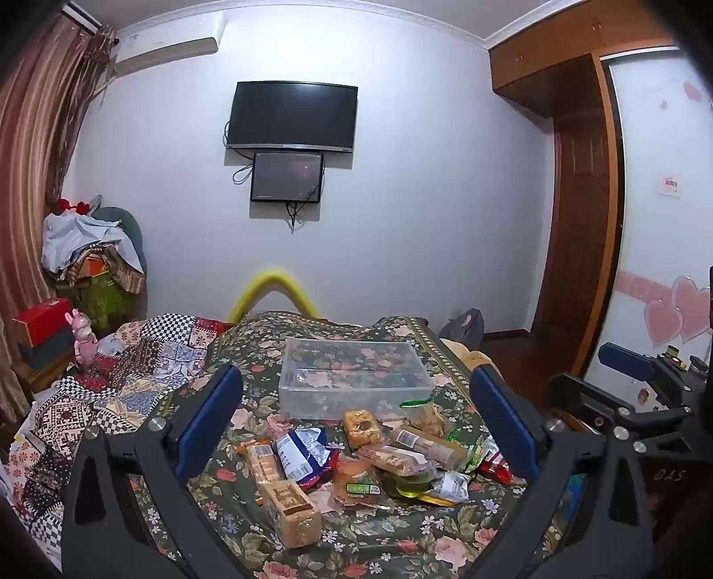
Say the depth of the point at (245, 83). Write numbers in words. One hundred fifteen centimetres
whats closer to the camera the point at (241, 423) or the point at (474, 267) The point at (241, 423)
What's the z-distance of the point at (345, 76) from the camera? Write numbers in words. One hundred thirty-three centimetres
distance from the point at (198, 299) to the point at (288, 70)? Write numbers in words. One hundred fifty-four centimetres
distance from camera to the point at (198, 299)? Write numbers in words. One hundred fifty-two centimetres
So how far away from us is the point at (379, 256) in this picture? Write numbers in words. One hundred seventy-one centimetres
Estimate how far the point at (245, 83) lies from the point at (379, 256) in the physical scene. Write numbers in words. One hundred thirty-eight centimetres
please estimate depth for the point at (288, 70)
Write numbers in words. One hundred twenty-five centimetres
